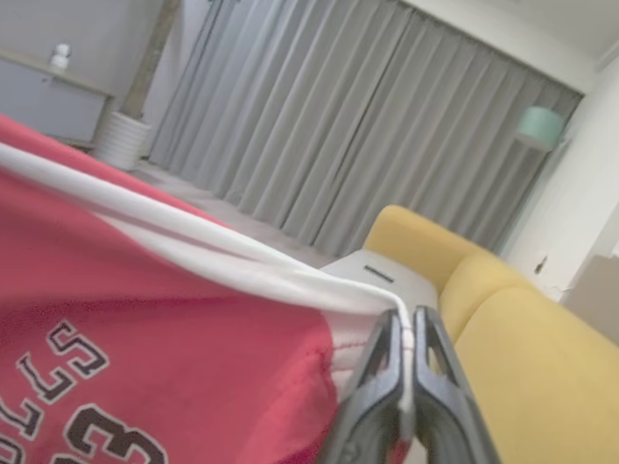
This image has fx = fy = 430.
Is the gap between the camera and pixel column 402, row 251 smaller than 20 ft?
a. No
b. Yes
b.
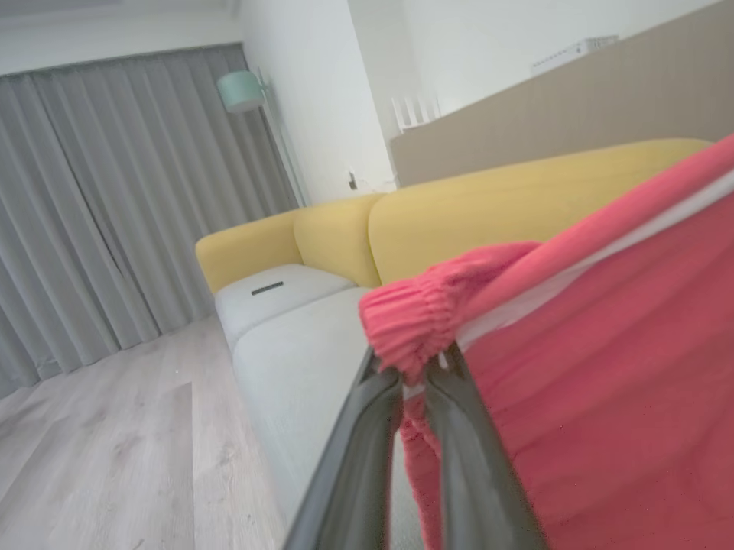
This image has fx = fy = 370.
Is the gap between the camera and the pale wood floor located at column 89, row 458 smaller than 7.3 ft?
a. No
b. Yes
b.
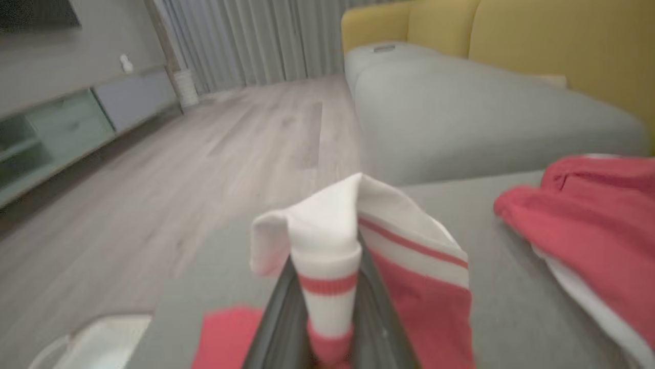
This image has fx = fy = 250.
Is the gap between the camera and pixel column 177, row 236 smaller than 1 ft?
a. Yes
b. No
b.
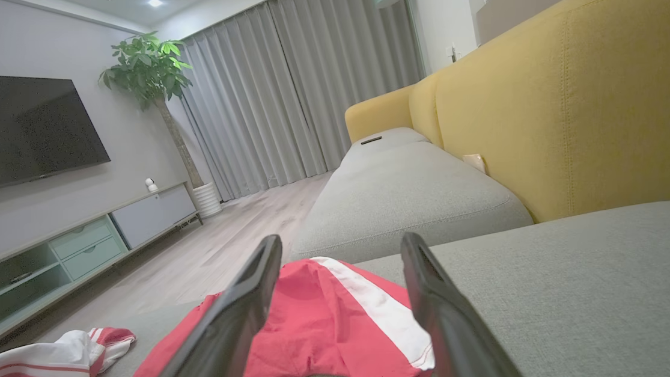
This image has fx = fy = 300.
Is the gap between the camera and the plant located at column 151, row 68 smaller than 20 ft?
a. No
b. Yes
b.
